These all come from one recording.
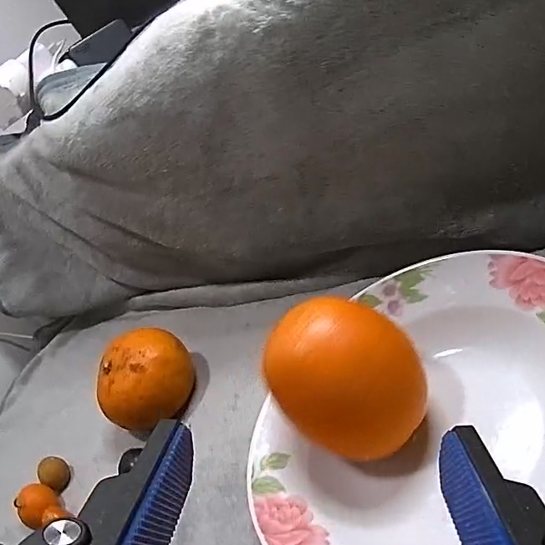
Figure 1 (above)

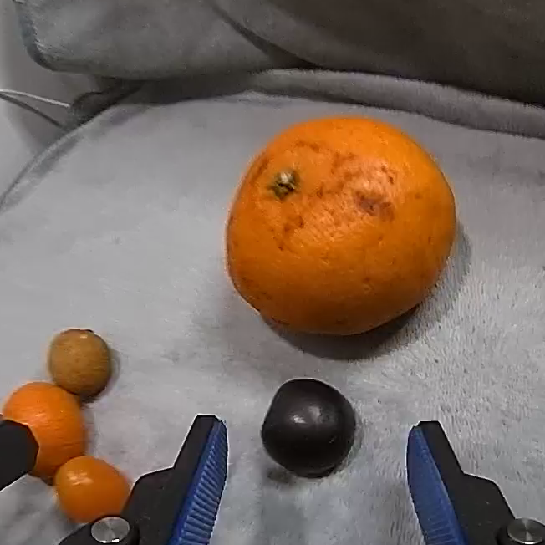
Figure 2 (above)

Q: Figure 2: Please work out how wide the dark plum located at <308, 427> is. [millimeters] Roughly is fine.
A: 25 millimeters
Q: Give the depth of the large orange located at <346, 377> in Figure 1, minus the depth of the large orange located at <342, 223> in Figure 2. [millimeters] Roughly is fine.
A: 64 millimeters
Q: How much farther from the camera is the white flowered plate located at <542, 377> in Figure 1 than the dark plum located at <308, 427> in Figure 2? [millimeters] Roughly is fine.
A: 72 millimeters
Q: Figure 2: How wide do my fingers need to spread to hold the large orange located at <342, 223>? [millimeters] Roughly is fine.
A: 69 millimeters
